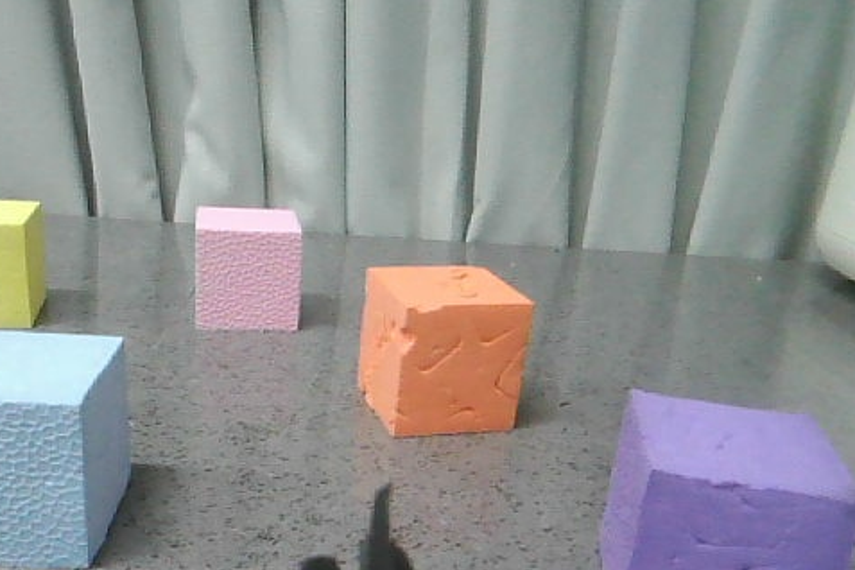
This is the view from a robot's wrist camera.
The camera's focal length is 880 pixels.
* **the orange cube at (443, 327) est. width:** 0.079 m
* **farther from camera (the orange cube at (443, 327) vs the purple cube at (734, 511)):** The orange cube
